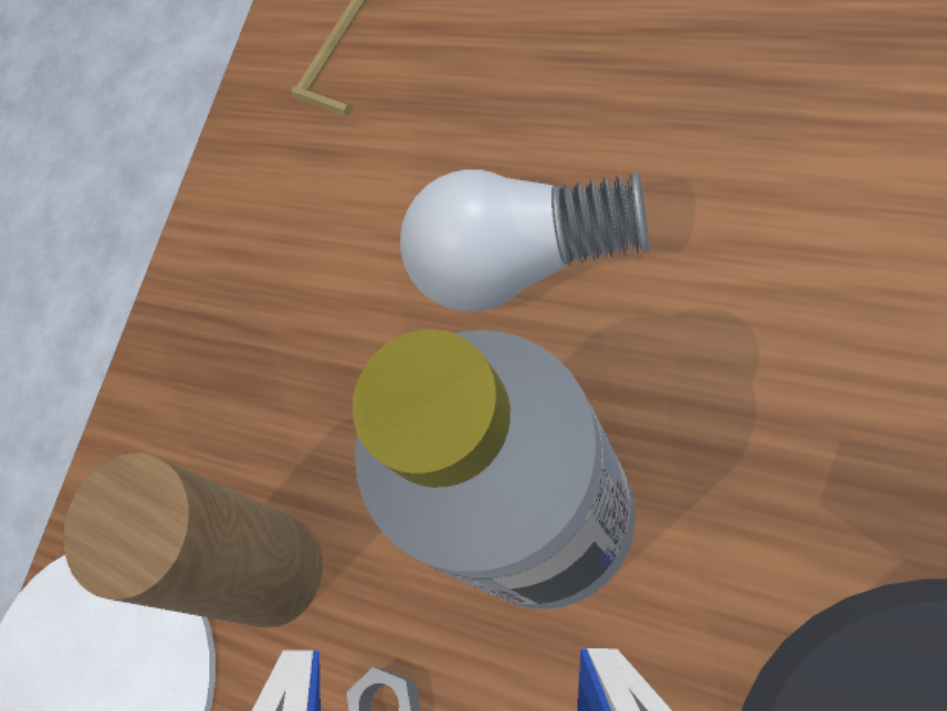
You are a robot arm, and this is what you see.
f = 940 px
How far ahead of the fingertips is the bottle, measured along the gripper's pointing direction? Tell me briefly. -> Around 8.1 centimetres to go.
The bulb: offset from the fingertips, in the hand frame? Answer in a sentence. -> 3.5 centimetres right, 3.1 centimetres up and 18.6 centimetres forward to get there.
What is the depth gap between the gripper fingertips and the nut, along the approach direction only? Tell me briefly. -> 14.6 centimetres or so.
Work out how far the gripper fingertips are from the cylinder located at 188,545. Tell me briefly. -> About 13.4 centimetres from the cylinder located at 188,545.
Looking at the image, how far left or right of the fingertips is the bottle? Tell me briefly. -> That's 1.6 centimetres right.
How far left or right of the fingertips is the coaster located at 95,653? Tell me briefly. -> Best guess: 10.3 centimetres left.
